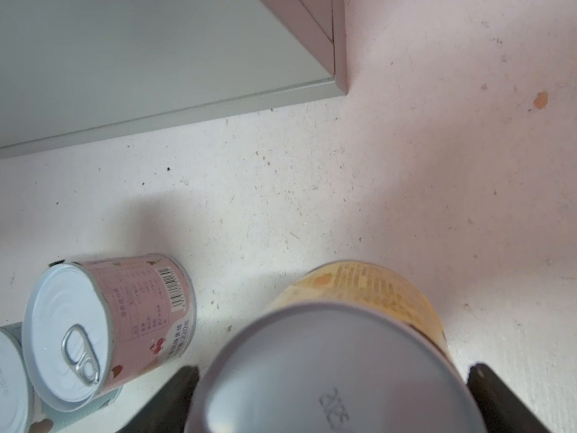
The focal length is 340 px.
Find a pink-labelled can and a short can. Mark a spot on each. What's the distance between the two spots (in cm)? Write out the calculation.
Pink-labelled can: at (111, 312), depth ≈ 18.0 cm
Short can: at (8, 416), depth ≈ 20.8 cm
Difference in the image plane ≈ 10.8 cm
Depth difference = 20.8 − 18.0 = 2.8 cm
Total distance = √(difference in the image plane² + depth difference²) = √(10.8² + 2.8²) = 11.2 cm
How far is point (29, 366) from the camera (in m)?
0.20
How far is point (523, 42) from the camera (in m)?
0.17
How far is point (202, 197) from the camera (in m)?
0.24
